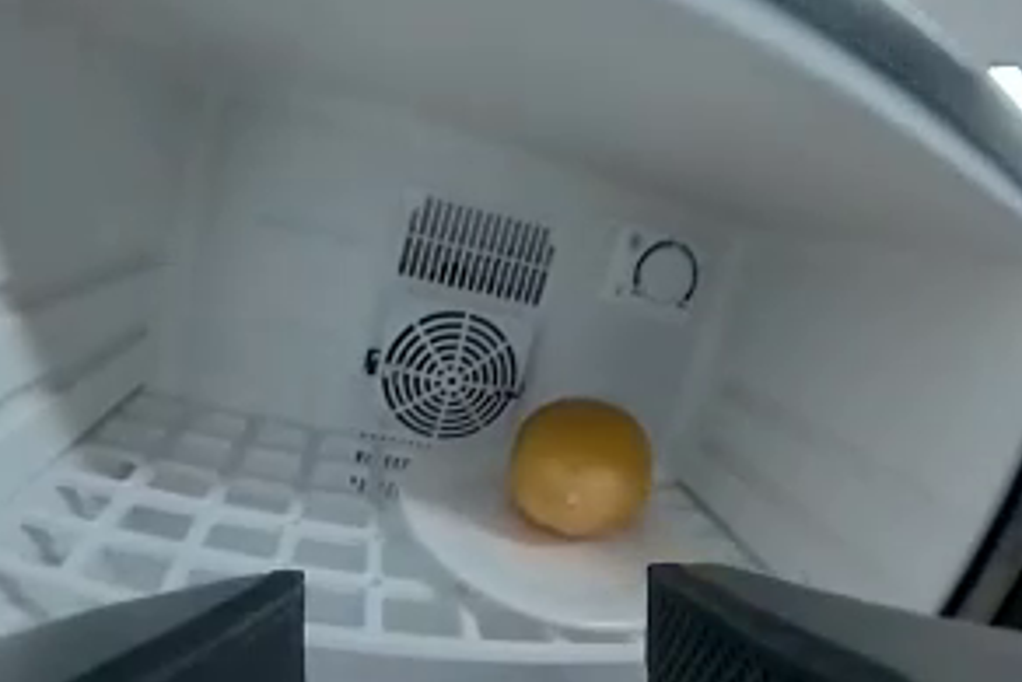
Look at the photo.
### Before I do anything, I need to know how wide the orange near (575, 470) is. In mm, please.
Maybe 64 mm.

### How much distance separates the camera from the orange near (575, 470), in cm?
About 22.4 cm.

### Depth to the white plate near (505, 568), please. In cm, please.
About 20.8 cm from the camera.

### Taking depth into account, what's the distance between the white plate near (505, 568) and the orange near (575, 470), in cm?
Somewhere around 5.2 cm.

